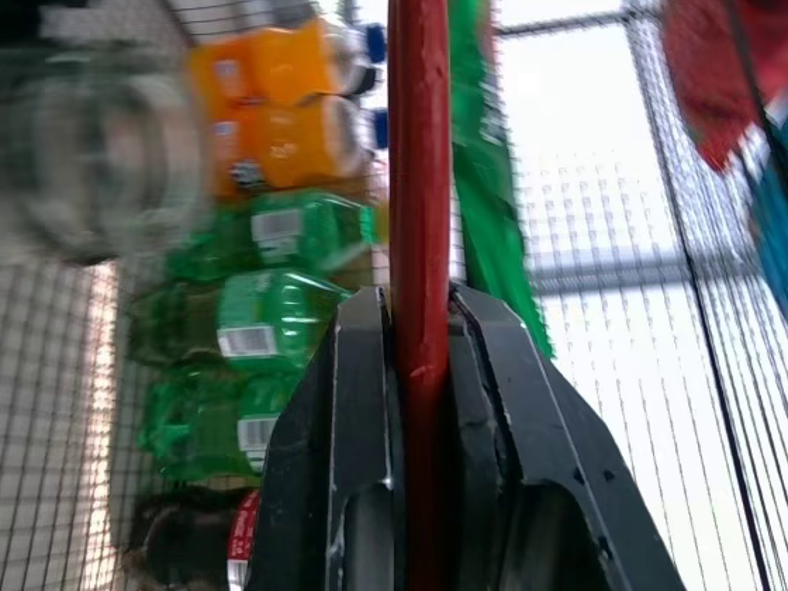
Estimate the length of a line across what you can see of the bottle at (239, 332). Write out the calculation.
Physical size: about 5.9 cm
Endpoints: (239, 275), (239, 370)
Size in the image = 370 - 275 = 95 px
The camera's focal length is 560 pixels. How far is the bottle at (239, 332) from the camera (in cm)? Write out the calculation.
Distance = focal length * physical size / size in the image = 560 * 5.9 / 95 = 34.8 cm
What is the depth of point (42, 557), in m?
0.27
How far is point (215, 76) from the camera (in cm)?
42.8
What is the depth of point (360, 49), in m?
0.43
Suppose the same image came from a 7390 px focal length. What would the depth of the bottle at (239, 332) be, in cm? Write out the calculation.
Distance = focal length * physical size / size in the image = 7390 * 5.9 / 95 = 459.0 cm
